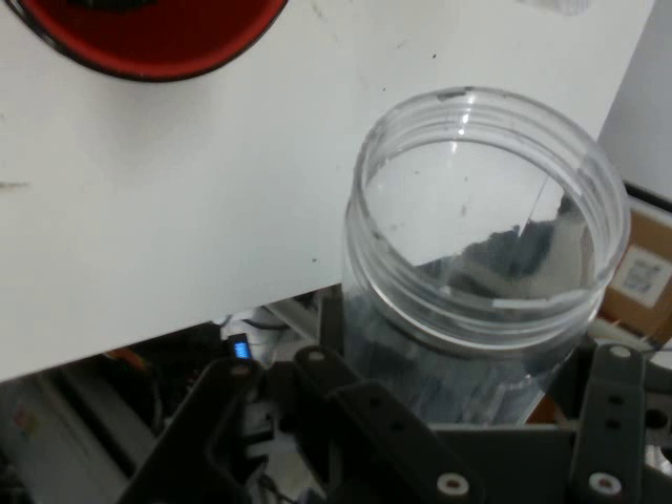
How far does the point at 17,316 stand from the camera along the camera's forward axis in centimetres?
35.4

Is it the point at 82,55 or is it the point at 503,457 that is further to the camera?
the point at 82,55

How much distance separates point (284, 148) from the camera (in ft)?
1.44

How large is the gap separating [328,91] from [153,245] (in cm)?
15.9

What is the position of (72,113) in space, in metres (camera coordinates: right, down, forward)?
(-0.133, -0.069, 0.323)

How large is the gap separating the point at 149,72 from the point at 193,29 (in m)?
0.04

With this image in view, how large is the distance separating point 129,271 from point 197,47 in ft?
0.52

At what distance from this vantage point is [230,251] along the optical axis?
0.45 m

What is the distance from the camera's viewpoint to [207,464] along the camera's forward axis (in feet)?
0.35

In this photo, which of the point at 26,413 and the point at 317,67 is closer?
the point at 317,67

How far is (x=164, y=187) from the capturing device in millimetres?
382

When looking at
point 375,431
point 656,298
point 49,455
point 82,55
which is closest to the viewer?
point 375,431

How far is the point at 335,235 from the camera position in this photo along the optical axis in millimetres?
526

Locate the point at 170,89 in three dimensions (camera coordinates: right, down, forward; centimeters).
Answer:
(-9.2, -9.0, 35.5)

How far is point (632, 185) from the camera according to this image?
0.97 m

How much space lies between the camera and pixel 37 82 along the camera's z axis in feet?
0.99

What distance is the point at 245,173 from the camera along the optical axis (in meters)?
0.42

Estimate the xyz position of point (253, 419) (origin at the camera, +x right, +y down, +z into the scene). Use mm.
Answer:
(-18, 36, 134)

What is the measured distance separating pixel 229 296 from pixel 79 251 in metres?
0.13

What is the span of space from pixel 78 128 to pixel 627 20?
25.38 inches

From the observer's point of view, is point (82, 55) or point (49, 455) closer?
point (82, 55)

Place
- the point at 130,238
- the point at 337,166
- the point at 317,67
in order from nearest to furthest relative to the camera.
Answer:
the point at 130,238
the point at 317,67
the point at 337,166

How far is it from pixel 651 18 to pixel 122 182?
2.687 feet
